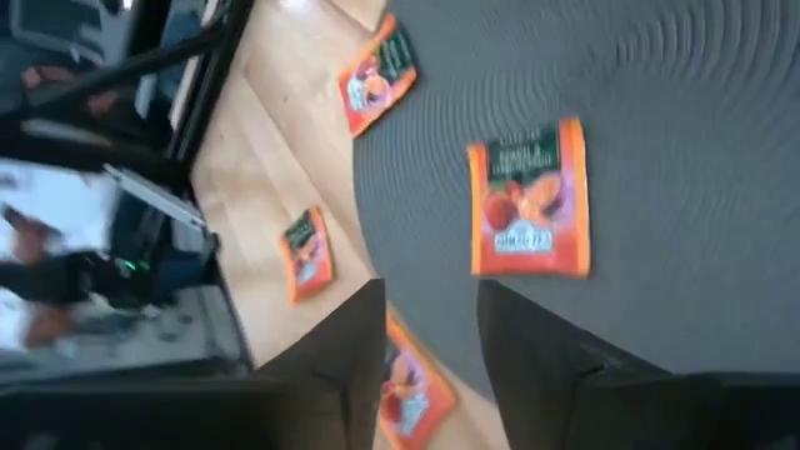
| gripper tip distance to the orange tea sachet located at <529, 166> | 13 cm. |
